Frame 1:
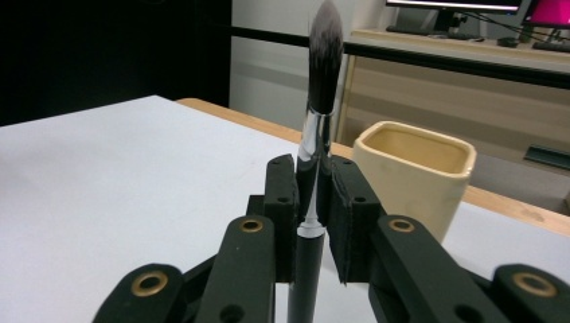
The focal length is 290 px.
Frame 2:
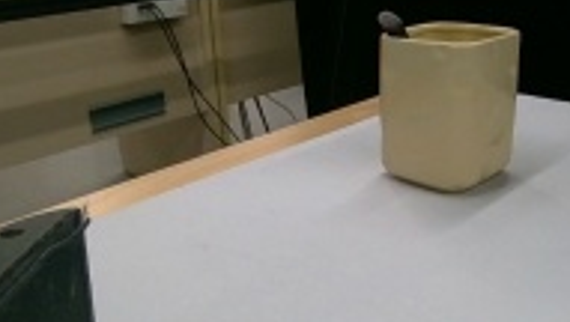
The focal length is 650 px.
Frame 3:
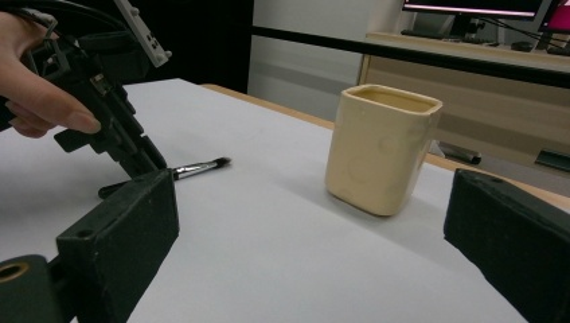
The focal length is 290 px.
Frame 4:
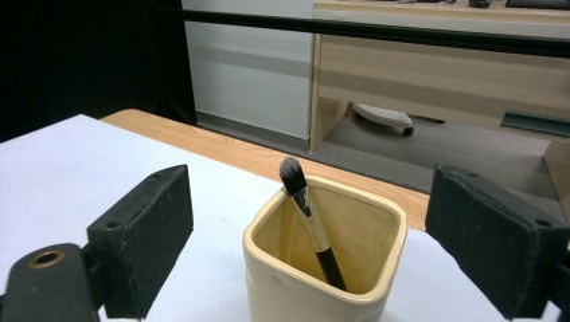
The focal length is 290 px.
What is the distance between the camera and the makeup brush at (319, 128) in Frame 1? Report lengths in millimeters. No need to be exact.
Approximately 79 millimetres
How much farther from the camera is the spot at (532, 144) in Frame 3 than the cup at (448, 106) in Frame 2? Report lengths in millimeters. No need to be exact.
703 millimetres
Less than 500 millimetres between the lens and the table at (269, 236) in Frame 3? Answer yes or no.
Yes
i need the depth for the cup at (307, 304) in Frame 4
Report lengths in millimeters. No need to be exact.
Approximately 144 millimetres
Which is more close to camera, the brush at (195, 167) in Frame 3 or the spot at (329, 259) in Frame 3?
The spot at (329, 259) in Frame 3
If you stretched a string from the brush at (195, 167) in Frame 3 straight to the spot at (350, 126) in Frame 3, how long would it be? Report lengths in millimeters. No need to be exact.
Approximately 172 millimetres
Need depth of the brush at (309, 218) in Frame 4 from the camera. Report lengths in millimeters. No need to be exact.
Approximately 198 millimetres
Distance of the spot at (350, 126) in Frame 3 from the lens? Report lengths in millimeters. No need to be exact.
Approximately 263 millimetres
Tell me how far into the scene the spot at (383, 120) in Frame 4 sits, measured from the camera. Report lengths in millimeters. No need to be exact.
Approximately 1753 millimetres
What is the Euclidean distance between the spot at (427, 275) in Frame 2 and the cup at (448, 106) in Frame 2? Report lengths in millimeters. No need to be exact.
Approximately 131 millimetres
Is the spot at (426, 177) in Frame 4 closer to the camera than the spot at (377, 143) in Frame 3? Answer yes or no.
No
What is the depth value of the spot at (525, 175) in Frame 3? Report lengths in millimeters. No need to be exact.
Approximately 1801 millimetres
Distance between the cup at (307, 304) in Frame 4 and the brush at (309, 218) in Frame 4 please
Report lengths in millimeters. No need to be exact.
Approximately 63 millimetres
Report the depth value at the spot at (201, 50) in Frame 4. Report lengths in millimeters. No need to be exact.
Approximately 1650 millimetres
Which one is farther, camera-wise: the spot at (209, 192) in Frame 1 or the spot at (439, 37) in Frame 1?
The spot at (439, 37) in Frame 1
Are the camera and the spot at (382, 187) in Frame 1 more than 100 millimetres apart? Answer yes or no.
Yes
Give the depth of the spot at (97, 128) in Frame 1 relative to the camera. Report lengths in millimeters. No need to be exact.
Approximately 470 millimetres
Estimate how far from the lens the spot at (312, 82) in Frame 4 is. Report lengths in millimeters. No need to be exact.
Approximately 1419 millimetres
